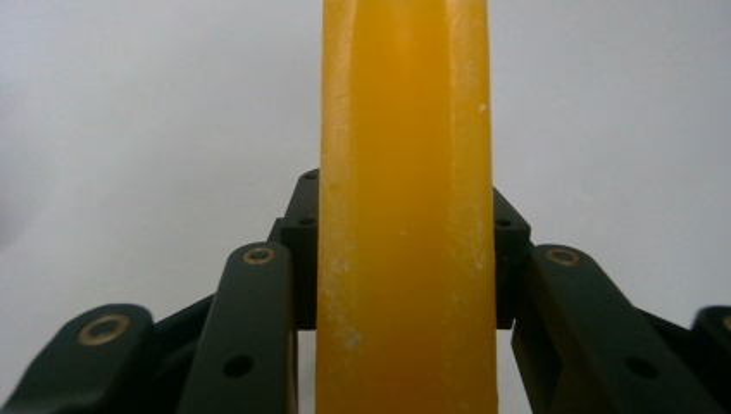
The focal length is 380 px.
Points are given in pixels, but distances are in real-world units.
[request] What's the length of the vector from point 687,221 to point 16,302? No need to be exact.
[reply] around 323 millimetres
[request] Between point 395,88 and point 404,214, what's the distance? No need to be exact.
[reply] around 25 millimetres
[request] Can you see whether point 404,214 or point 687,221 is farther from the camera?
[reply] point 687,221
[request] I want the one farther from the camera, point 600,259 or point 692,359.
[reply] point 600,259
